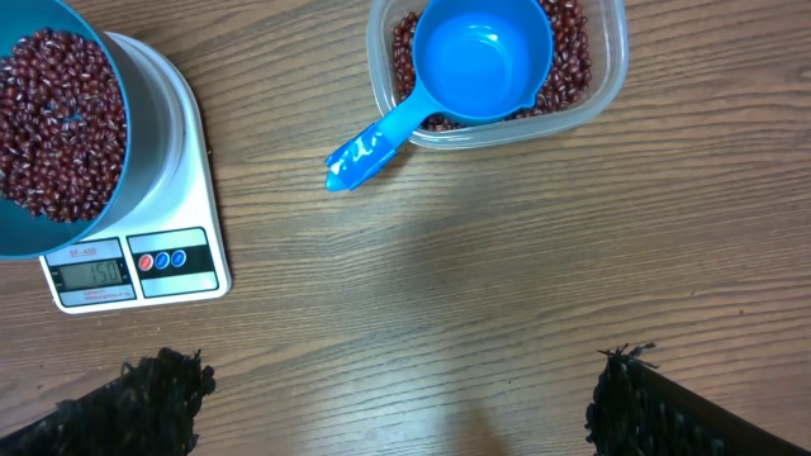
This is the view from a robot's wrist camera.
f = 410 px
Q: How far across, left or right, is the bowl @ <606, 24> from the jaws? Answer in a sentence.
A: The horizontal offset in the image from the tool tip to the bowl @ <606, 24> is 13 cm right.
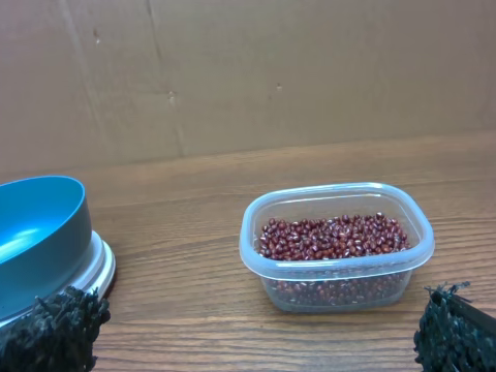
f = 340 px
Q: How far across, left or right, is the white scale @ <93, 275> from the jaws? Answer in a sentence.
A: The horizontal offset in the image from the tool tip to the white scale @ <93, 275> is 17 cm left.
